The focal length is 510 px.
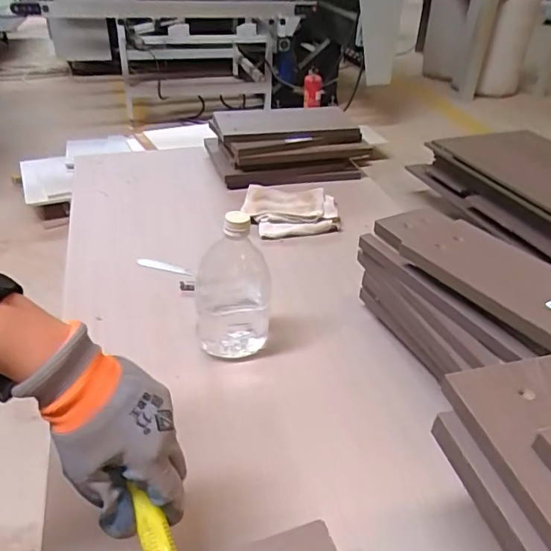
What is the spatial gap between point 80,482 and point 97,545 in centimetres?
16.3

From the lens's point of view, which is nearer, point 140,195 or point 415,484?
point 415,484

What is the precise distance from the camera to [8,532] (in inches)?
55.53

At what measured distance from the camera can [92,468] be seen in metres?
0.344

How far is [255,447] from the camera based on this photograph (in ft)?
1.851

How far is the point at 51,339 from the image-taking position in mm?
353

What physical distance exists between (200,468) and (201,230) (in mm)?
697

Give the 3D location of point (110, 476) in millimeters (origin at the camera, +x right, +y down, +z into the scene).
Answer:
(-116, 142, 356)

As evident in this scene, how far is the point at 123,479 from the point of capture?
0.359 metres

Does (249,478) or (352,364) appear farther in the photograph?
(352,364)

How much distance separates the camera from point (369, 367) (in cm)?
66.7

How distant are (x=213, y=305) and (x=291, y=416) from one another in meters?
0.176

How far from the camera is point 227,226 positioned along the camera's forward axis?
0.598m

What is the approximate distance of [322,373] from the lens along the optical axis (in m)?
0.652

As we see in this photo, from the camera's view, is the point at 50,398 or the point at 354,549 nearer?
the point at 50,398

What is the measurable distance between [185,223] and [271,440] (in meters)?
0.698

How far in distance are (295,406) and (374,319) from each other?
0.213m

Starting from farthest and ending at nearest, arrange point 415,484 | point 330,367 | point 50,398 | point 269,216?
1. point 269,216
2. point 330,367
3. point 415,484
4. point 50,398

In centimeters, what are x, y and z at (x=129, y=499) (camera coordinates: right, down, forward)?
(-10.6, 16.2, 36.6)

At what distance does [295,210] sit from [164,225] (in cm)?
34.1

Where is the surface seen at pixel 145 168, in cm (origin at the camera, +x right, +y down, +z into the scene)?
(-29.1, -23.9, 113.2)

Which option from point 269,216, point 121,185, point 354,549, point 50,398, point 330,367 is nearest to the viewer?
point 50,398

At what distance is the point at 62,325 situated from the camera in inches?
14.40
